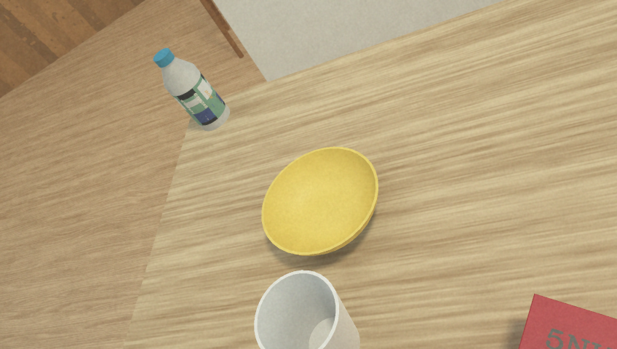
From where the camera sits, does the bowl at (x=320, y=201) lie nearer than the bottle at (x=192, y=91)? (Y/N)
Y
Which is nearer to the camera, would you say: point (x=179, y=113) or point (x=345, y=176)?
point (x=345, y=176)
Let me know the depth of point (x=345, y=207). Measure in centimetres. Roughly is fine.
approximately 52 cm
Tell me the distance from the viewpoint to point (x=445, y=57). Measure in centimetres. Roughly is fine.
approximately 60 cm
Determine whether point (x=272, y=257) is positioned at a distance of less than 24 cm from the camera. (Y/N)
N
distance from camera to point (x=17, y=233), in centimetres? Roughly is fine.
approximately 224 cm
